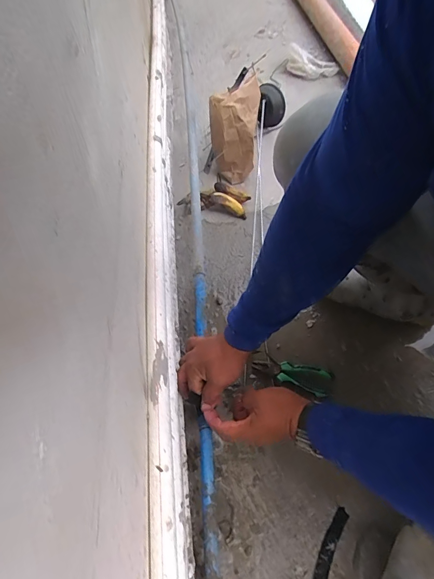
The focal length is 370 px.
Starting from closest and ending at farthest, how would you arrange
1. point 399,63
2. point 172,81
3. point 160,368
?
point 399,63, point 160,368, point 172,81

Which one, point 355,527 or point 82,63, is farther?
point 355,527

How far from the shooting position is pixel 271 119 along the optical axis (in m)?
1.149

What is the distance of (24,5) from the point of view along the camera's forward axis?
0.145m

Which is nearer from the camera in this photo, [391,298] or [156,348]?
[156,348]

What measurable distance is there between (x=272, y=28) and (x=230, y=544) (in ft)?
6.263

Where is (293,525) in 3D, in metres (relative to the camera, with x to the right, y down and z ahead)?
(0.123, 0.380, 0.594)

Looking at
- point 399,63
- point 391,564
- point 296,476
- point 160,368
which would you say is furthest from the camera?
point 296,476

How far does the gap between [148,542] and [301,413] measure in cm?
24.4

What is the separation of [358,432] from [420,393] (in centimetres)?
36.5

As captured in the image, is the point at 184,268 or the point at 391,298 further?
the point at 184,268

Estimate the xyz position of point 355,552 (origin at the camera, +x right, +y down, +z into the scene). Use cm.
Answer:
(21.4, 40.7, 57.0)

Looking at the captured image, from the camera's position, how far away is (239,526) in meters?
0.592

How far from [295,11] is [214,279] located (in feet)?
5.226

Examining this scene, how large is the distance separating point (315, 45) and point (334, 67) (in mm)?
205

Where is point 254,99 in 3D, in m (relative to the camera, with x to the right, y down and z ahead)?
(0.095, -0.480, 0.933)

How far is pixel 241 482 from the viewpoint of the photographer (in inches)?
24.72

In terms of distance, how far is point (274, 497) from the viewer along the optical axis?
0.616 m

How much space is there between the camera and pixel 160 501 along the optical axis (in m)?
0.374

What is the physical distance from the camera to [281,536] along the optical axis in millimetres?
587

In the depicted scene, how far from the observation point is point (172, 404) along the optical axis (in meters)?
0.449

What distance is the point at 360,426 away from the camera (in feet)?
1.439

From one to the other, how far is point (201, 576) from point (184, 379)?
291mm
